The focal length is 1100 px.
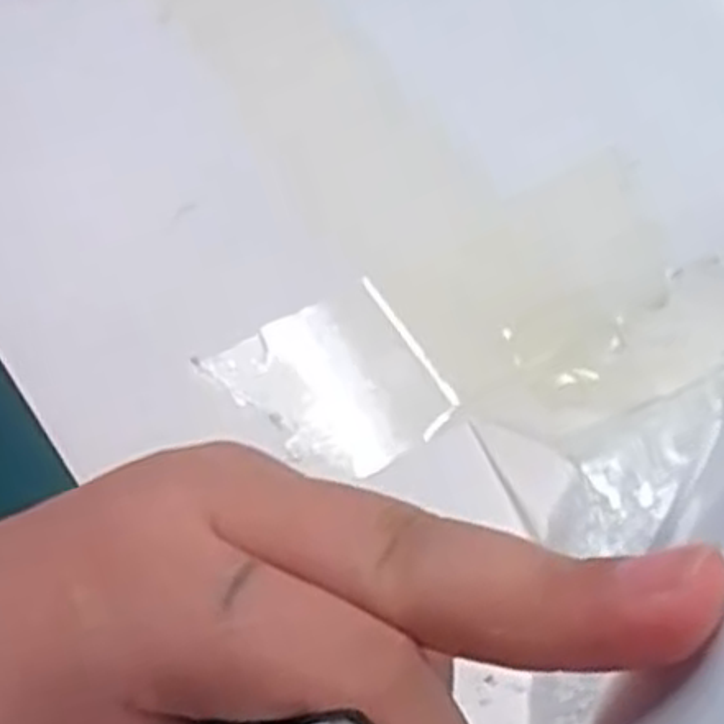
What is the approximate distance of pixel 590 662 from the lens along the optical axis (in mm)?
133

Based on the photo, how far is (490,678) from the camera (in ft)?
0.772

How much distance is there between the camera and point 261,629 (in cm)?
13.7

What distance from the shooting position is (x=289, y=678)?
0.134 m

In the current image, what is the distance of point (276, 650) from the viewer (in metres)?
0.136

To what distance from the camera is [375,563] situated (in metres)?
0.143
